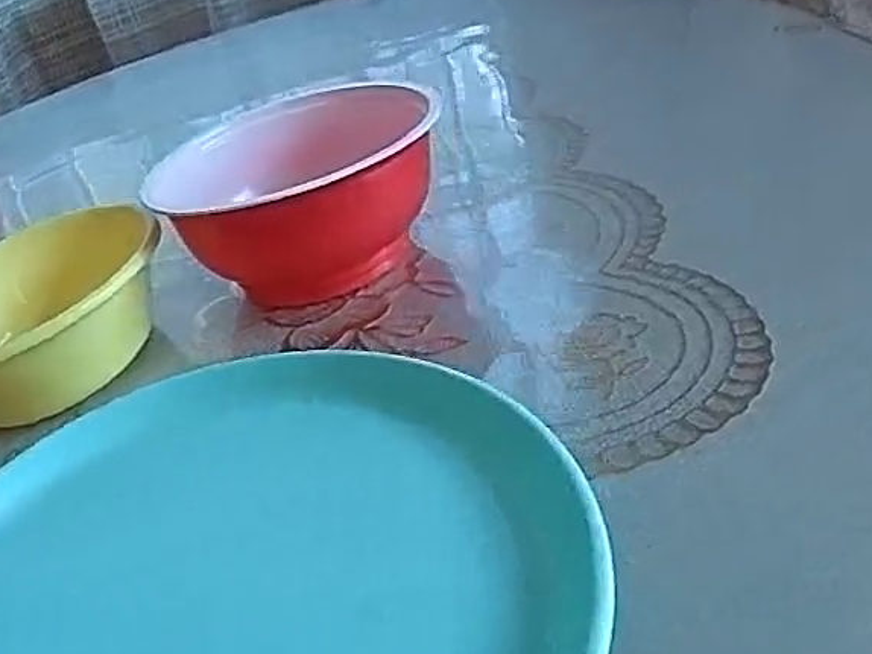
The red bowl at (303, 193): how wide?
8.9 cm

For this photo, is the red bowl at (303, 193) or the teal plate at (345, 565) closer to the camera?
the teal plate

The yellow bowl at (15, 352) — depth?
27.7 cm

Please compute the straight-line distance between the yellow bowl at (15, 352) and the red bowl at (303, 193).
10.7 cm

